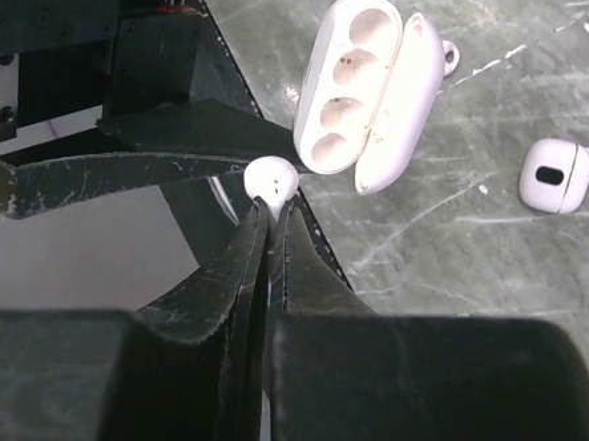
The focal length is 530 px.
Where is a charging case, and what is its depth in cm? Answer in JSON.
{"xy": [559, 166], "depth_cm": 37.6}
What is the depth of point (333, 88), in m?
0.180
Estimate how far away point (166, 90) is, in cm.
22.3
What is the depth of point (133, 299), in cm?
50.3
